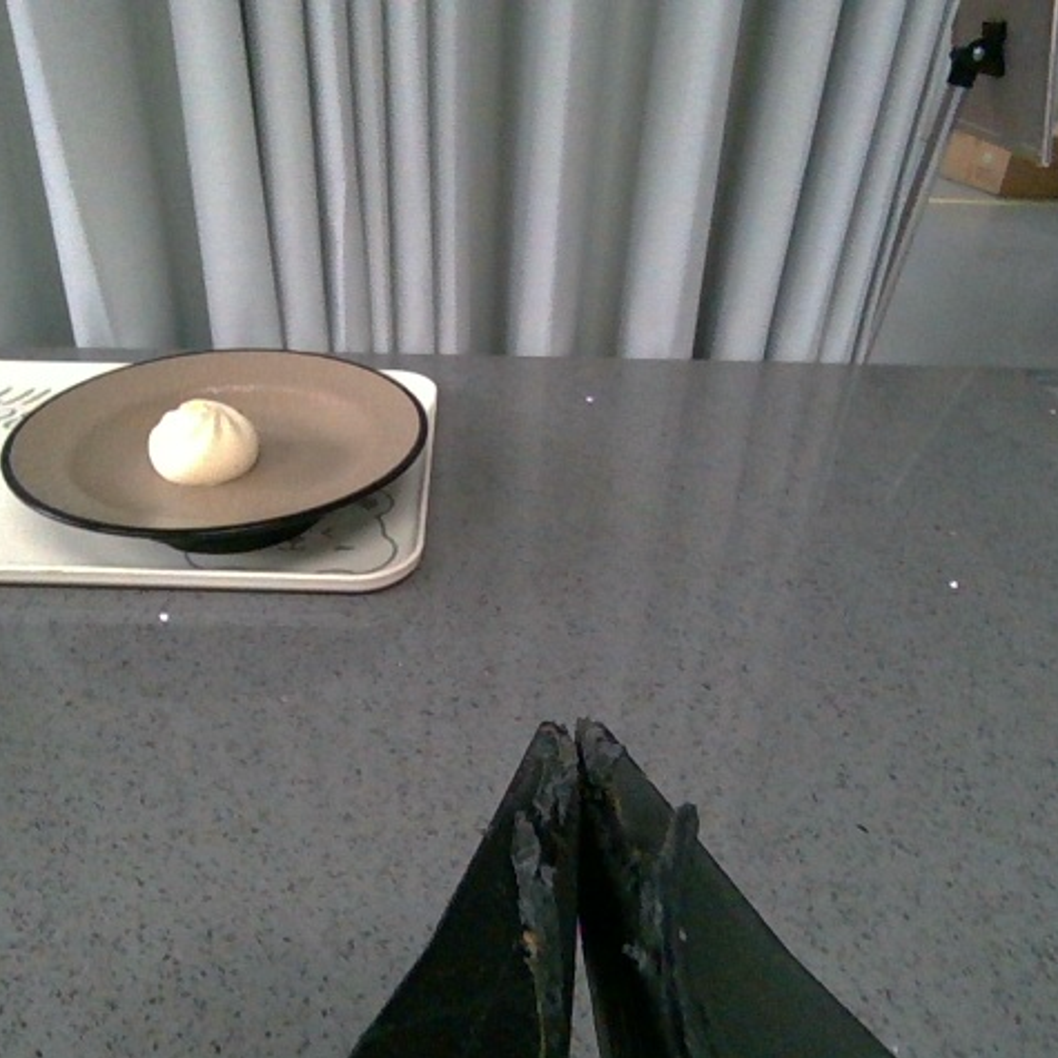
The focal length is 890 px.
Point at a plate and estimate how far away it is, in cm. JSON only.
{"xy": [341, 428], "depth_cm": 53.8}
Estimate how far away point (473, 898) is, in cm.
7.0
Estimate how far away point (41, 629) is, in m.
0.419
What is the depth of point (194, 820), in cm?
32.5
